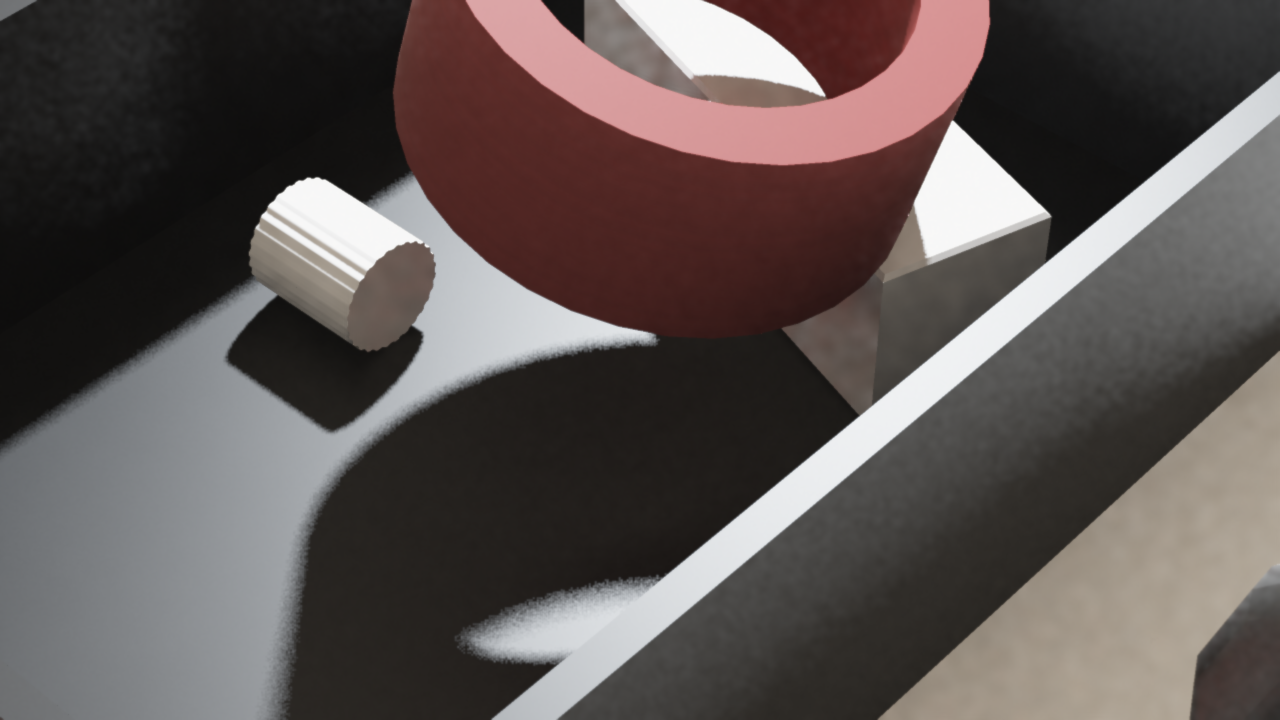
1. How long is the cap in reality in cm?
around 3.7 centimetres
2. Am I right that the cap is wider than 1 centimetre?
yes
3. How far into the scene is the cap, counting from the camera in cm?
around 57.6 centimetres
